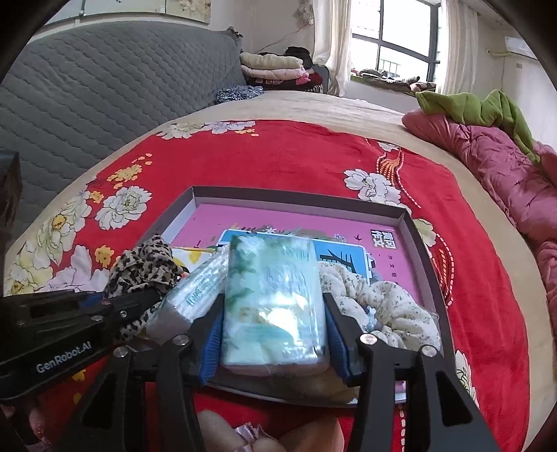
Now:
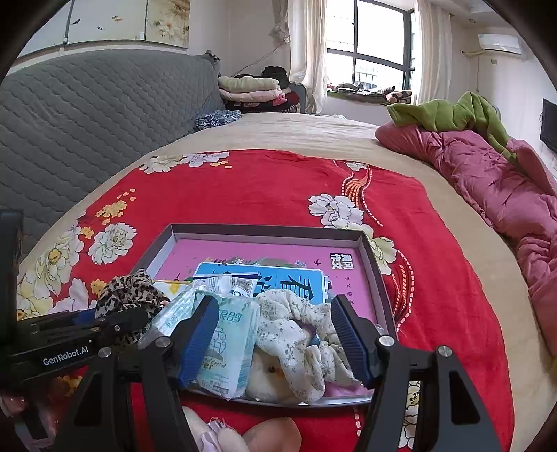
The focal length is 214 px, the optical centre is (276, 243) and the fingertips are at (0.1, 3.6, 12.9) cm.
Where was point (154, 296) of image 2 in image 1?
[172, 273]
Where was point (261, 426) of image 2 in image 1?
[302, 430]
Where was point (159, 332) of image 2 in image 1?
[176, 312]
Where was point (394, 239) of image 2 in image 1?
[433, 222]
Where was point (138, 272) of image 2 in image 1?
[154, 240]
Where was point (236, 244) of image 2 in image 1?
[267, 212]
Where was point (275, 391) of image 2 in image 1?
[324, 387]
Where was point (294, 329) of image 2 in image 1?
[358, 309]
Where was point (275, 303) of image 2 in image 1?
[330, 277]
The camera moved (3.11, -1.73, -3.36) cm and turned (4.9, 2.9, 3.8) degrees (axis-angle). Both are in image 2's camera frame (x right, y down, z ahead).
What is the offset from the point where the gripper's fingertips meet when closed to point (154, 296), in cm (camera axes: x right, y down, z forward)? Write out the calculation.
Same point in image 1: (172, 273)
Lens distortion: too large to triangulate
Depth ≈ 18.7 cm
Right of the camera ≈ -12.4 cm
Down from the camera ≈ 5.4 cm
Offset = (right, down, depth) − fingertips = (-12.4, 5.4, 18.7) − (0.1, 3.6, 12.9) = (-12.5, 1.8, 5.8) cm
Would closing now pinch that exact spot? no
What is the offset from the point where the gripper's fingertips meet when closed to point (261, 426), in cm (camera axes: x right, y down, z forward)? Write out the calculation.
Same point in image 1: (302, 430)
Lens distortion: too large to triangulate
Depth ≈ 11.3 cm
Right of the camera ≈ -1.1 cm
Down from the camera ≈ 13.4 cm
Offset = (right, down, depth) − fingertips = (-1.1, 13.4, 11.3) − (0.1, 3.6, 12.9) = (-1.2, 9.8, -1.6) cm
Would closing now pinch that exact spot? no
